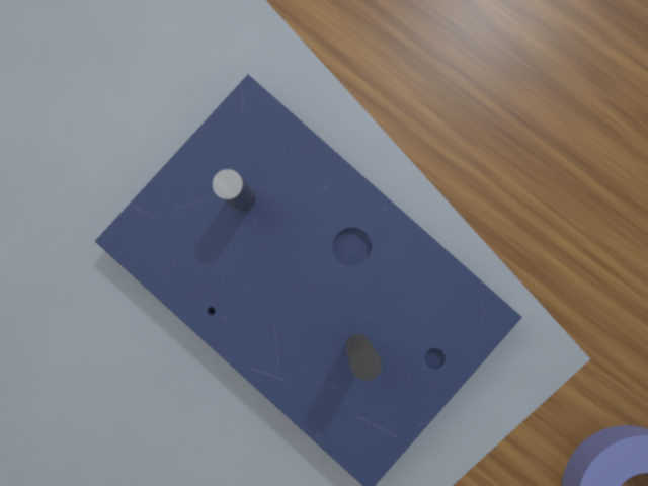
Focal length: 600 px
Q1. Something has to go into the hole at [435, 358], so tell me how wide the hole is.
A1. roughly 0.01 m

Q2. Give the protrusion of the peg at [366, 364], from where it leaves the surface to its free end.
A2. roughly 0.06 m

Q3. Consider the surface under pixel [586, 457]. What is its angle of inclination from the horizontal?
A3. roughly 90 deg

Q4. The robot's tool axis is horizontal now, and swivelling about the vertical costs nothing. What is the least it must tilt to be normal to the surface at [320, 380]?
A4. roughly 90 deg

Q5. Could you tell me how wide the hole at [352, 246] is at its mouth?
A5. roughly 0.02 m

